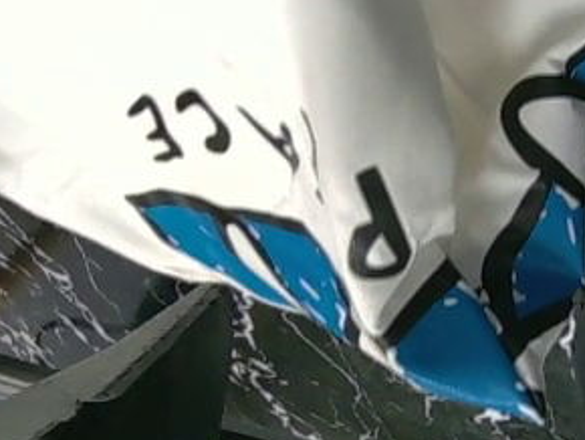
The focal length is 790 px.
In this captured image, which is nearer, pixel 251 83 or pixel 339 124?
pixel 339 124

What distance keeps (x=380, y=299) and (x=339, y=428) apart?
30.5cm

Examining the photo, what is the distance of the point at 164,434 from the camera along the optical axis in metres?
0.111

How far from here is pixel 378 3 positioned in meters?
0.148

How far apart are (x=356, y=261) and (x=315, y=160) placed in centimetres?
2.4

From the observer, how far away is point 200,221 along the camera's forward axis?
28.9 cm

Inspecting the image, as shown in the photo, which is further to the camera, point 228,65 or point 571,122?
point 228,65

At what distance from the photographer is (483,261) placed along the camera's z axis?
0.201 metres

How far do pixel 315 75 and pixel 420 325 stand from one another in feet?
0.223

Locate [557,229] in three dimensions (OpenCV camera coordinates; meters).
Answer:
(0.069, 0.002, 0.199)

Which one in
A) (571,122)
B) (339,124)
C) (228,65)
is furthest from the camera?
(228,65)

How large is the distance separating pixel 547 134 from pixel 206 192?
0.119 meters

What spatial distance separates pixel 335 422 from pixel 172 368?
36.4 cm

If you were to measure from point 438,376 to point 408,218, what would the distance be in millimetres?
48

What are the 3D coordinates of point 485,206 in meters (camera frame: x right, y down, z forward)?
(0.050, -0.003, 0.200)

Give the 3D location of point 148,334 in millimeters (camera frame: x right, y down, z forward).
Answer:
(-21, 17, 122)

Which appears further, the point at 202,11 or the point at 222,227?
the point at 222,227

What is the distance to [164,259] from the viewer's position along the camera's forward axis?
0.346m

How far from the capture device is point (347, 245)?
0.171 meters

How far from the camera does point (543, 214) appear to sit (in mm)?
197

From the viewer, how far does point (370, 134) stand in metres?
0.156

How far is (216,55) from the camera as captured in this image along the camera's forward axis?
0.215m

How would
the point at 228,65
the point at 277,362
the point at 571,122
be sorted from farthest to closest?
the point at 277,362
the point at 228,65
the point at 571,122
